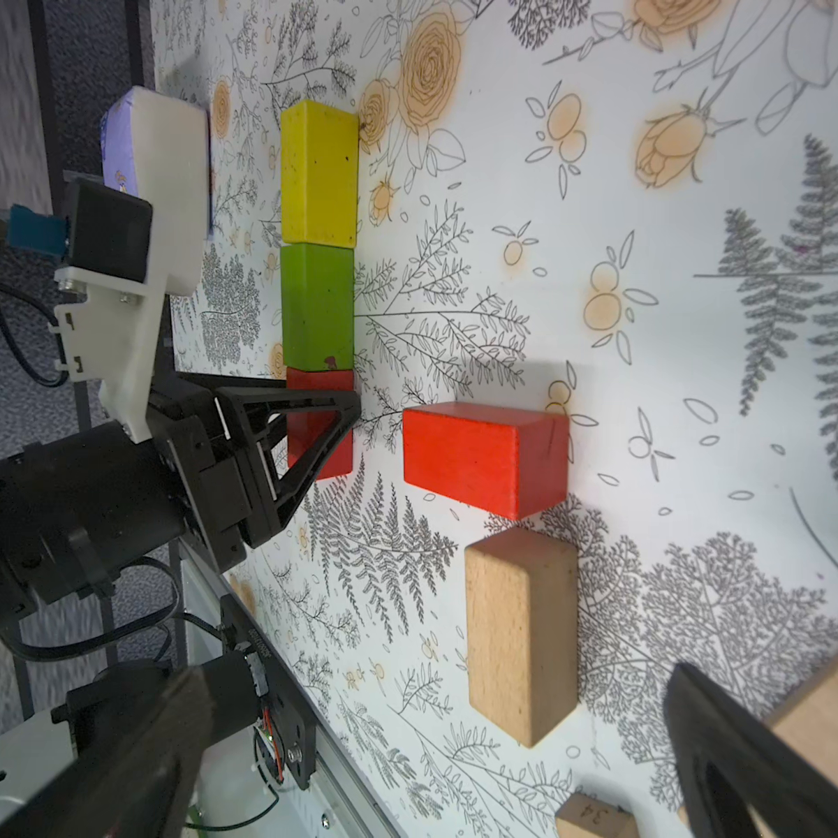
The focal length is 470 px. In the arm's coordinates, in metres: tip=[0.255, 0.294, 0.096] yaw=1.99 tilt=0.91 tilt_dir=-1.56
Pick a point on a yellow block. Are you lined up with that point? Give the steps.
Yellow block: at (318, 129)
Where the gripper would land, going straight down: (639, 564)
Offset right in the image: about -0.156 m
Offset up in the image: about 0.161 m
Image right, in the arm's axes = (cos(yaw), sin(yaw)) = (cos(1.99), sin(1.99)) = (-0.407, 0.913)
Image up, in the arm's axes = (-sin(yaw), cos(yaw)) = (-0.913, -0.407)
Move = offset right * image right + offset up * image up = -0.156 * (-0.407, 0.913) + 0.161 * (-0.913, -0.407) = (-0.084, -0.208) m
New position = tip + move = (0.255, 0.294) + (-0.084, -0.208) = (0.171, 0.086) m
Length of the move = sqrt((-0.084)^2 + (-0.208)^2) = 0.224 m
Lined up (within 0.02 m)? 0.224 >= 0.02, so no
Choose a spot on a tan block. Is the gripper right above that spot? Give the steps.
Tan block: at (518, 565)
Where the gripper would land, going straight down: (639, 564)
Offset right in the image: about -0.026 m
Offset up in the image: about -0.002 m
Image right, in the arm's axes = (cos(yaw), sin(yaw)) = (cos(1.99), sin(1.99)) = (-0.407, 0.913)
Image up, in the arm's axes = (-sin(yaw), cos(yaw)) = (-0.913, -0.407)
Move = offset right * image right + offset up * image up = -0.026 * (-0.407, 0.913) + (-0.002) * (-0.913, -0.407) = (0.012, -0.023) m
New position = tip + move = (0.255, 0.294) + (0.012, -0.023) = (0.267, 0.271) m
Length of the move = sqrt(0.012^2 + (-0.023)^2) = 0.026 m
Lined up (within 0.02 m)? 0.026 >= 0.02, so no
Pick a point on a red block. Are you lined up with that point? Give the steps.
Red block: at (486, 455)
Where the gripper would land, going straight down: (639, 564)
Offset right in the image: about -0.039 m
Offset up in the image: about 0.030 m
Image right, in the arm's axes = (cos(yaw), sin(yaw)) = (cos(1.99), sin(1.99)) = (-0.407, 0.913)
Image up, in the arm's axes = (-sin(yaw), cos(yaw)) = (-0.913, -0.407)
Move = offset right * image right + offset up * image up = -0.039 * (-0.407, 0.913) + 0.030 * (-0.913, -0.407) = (-0.012, -0.048) m
New position = tip + move = (0.255, 0.294) + (-0.012, -0.048) = (0.243, 0.246) m
Length of the move = sqrt((-0.012)^2 + (-0.048)^2) = 0.049 m
Lined up (within 0.02 m)? 0.049 >= 0.02, so no
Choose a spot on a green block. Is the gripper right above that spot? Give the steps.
Green block: at (318, 269)
Where the gripper would land, going straight down: (639, 564)
Offset right in the image: about -0.164 m
Offset up in the image: about 0.101 m
Image right, in the arm's axes = (cos(yaw), sin(yaw)) = (cos(1.99), sin(1.99)) = (-0.407, 0.913)
Image up, in the arm's axes = (-sin(yaw), cos(yaw)) = (-0.913, -0.407)
Move = offset right * image right + offset up * image up = -0.164 * (-0.407, 0.913) + 0.101 * (-0.913, -0.407) = (-0.025, -0.191) m
New position = tip + move = (0.255, 0.294) + (-0.025, -0.191) = (0.230, 0.103) m
Length of the move = sqrt((-0.025)^2 + (-0.191)^2) = 0.193 m
Lined up (within 0.02 m)? 0.193 >= 0.02, so no
